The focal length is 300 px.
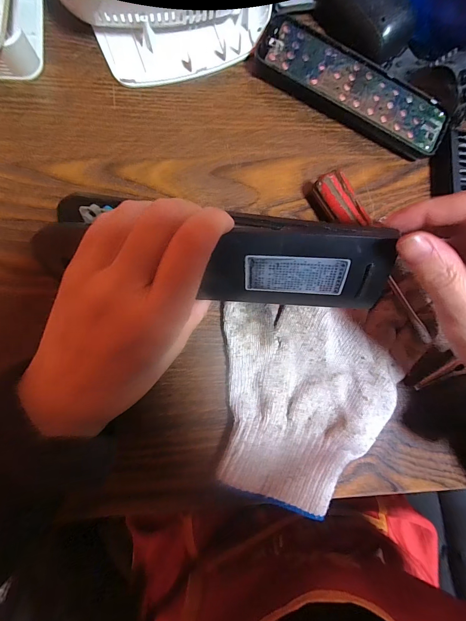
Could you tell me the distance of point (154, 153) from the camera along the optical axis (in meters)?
0.218

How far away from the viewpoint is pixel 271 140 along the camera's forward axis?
22.9cm

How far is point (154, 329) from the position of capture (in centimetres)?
12.7

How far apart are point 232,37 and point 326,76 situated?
0.255ft

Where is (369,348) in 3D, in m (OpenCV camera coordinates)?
(0.098, 0.027, 0.213)

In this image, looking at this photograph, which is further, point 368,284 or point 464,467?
point 464,467

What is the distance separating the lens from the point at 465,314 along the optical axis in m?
0.136

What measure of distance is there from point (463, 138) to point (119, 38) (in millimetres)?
271

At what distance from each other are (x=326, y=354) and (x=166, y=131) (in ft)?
0.667

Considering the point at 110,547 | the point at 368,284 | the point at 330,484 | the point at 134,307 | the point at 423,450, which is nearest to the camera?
the point at 134,307

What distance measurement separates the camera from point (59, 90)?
213 millimetres

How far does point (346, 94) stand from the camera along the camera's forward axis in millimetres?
223

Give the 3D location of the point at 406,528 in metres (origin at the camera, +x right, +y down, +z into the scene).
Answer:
(0.228, 0.286, 0.388)

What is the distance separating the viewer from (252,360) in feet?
0.686

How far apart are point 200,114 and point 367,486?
30.6 cm

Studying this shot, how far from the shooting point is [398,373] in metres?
0.219

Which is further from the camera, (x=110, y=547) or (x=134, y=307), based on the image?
(x=110, y=547)

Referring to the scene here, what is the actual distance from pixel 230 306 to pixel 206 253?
8.7cm

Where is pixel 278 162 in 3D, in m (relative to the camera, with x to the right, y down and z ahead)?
(0.035, -0.114, 0.228)

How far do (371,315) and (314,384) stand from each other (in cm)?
6.5

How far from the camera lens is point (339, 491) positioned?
218 millimetres

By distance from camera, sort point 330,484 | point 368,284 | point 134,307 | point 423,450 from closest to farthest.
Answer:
point 134,307 → point 368,284 → point 330,484 → point 423,450
